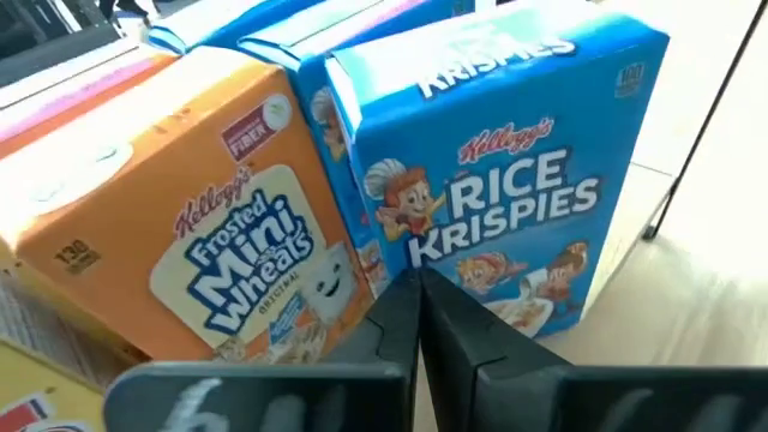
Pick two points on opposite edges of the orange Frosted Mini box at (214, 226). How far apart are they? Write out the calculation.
Physical size ≈ 7.2 cm
Endpoints: (78, 304), (321, 167)
Apparent size = √((321 − 78)² + (304 − 167)²) = 279 px
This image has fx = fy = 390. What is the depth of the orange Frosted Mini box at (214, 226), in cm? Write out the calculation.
Depth = focal length × physical size / apparent size = 390 × 7.2 / 279 = 10.1 cm
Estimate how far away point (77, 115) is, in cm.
11.6
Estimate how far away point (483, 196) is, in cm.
10.3
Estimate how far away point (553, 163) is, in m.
0.102
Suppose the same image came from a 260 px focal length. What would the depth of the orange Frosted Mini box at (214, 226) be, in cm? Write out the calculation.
Depth = focal length × physical size / apparent size = 260 × 7.2 / 279 = 6.7 cm
